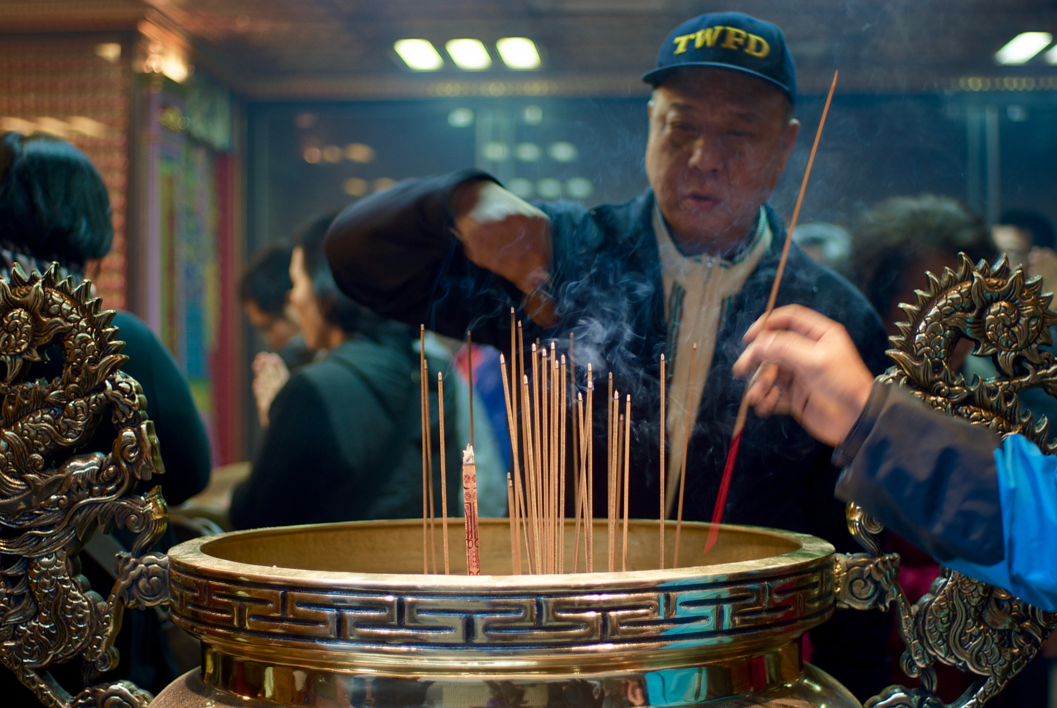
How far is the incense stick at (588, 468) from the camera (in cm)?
95.2
